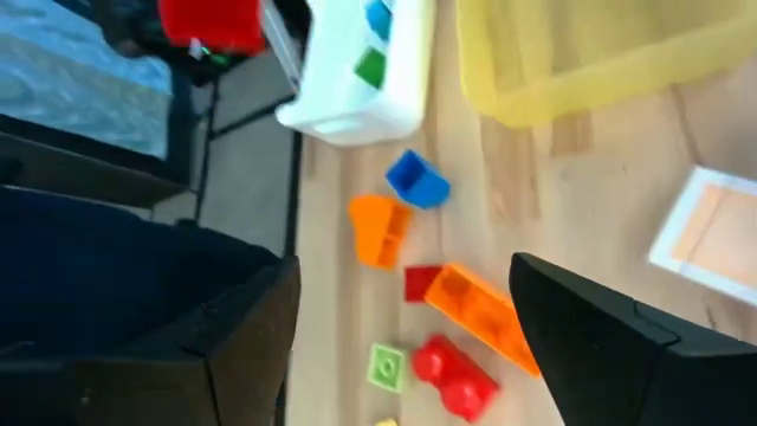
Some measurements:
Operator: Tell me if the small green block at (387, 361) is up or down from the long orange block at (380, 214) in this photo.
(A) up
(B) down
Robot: B
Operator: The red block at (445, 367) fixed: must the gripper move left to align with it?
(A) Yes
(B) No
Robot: B
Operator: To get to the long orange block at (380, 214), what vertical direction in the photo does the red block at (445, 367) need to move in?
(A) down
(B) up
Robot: B
